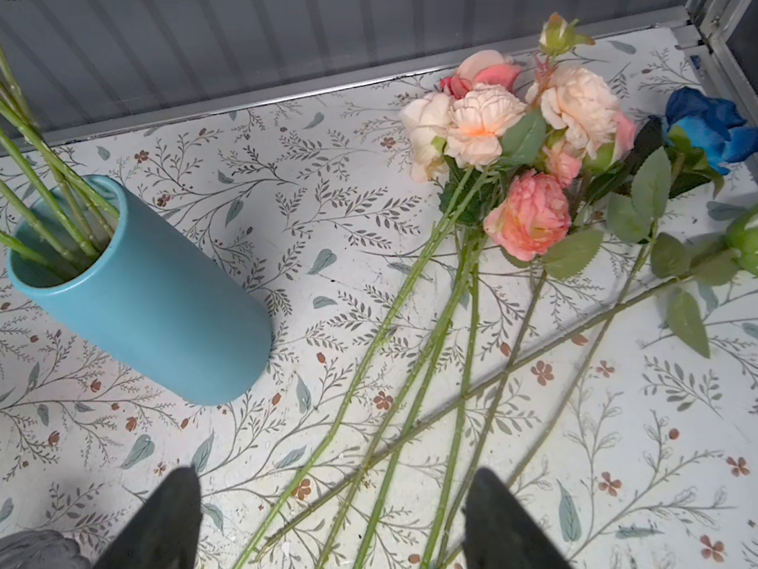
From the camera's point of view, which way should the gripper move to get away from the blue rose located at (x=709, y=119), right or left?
left

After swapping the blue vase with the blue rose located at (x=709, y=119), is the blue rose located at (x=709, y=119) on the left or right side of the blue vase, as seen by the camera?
left

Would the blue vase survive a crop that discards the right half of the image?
yes

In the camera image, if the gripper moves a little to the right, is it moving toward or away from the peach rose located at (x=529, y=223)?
toward

